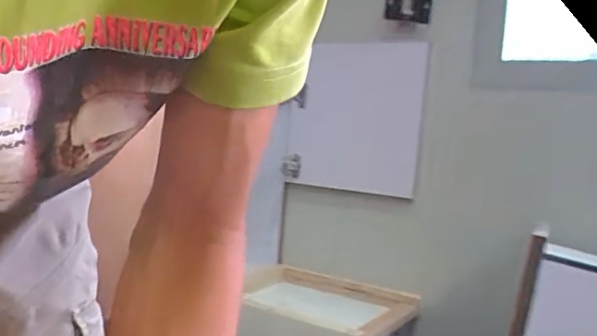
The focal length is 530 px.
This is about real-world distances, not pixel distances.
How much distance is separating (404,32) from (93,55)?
3.664 feet

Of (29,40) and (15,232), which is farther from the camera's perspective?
(15,232)

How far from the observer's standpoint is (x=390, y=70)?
4.157ft

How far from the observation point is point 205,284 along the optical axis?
0.307 metres

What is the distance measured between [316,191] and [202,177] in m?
1.173

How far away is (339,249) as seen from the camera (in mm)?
1384

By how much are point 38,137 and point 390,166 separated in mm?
1054

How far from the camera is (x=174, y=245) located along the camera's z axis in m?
0.310

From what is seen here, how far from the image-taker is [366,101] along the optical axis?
4.218ft

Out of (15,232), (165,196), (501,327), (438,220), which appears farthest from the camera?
(438,220)

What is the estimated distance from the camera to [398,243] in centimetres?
124.1

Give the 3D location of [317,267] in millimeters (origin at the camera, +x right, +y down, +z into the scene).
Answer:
(51, 266, 1419)

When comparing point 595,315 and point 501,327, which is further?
point 501,327

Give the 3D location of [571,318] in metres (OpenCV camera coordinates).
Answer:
(0.520, 0.288, 1.010)

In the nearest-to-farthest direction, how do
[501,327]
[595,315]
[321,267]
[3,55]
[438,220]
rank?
[3,55] → [595,315] → [501,327] → [438,220] → [321,267]

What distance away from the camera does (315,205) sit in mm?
1462

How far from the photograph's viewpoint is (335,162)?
4.259 ft

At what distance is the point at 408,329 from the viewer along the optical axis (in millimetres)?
1324

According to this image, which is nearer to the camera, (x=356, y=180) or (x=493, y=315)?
(x=493, y=315)

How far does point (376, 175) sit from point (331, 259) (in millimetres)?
279

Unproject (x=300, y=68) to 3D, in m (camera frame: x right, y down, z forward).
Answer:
(0.001, -0.058, 0.310)

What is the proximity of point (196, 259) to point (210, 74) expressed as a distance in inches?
4.38

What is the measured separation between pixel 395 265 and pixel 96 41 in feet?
3.522
